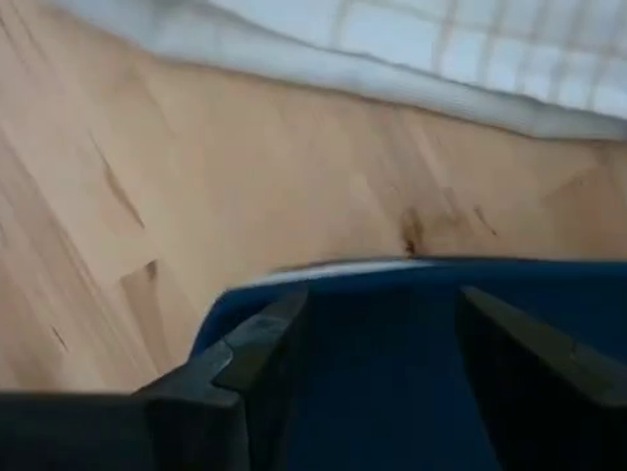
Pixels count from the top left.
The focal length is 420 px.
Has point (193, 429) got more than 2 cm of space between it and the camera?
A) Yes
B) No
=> A
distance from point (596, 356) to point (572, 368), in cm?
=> 0.7 cm
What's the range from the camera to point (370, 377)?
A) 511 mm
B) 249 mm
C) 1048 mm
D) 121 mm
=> B
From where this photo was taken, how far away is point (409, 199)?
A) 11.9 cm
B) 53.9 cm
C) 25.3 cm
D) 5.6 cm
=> C
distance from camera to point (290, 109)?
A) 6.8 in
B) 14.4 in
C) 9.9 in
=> C
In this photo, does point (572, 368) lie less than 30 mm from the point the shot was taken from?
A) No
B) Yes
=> A
